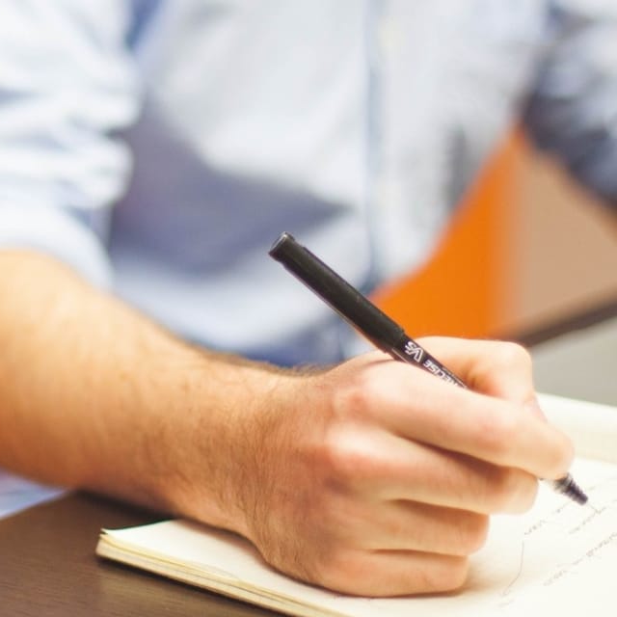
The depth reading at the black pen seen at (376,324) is 725 millimeters.
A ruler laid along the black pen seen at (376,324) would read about 135 millimeters.
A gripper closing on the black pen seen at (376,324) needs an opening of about 9 millimeters.
